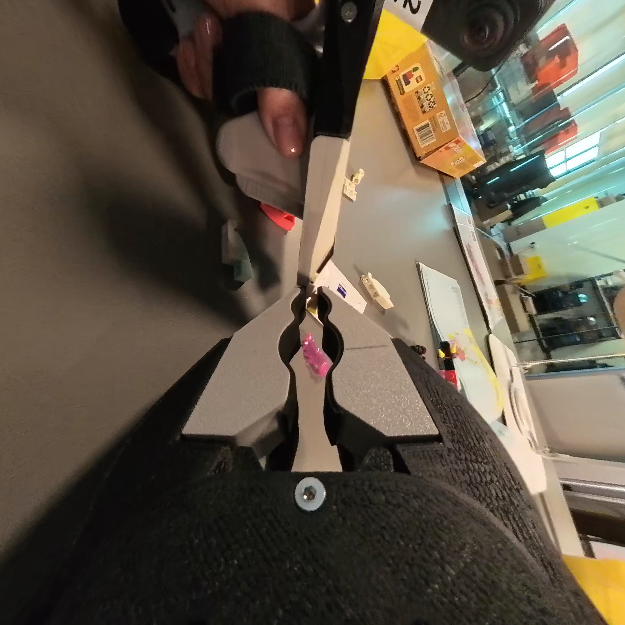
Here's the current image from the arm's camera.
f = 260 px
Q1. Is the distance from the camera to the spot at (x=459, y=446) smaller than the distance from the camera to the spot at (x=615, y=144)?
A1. Yes

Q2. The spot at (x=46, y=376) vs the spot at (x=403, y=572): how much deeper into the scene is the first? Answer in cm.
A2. 4.1cm

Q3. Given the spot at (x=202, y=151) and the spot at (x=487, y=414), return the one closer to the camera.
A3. The spot at (x=202, y=151)

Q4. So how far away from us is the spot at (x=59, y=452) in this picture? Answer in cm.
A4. 7.9cm

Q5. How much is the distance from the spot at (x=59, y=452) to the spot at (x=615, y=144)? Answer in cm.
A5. 773.1cm

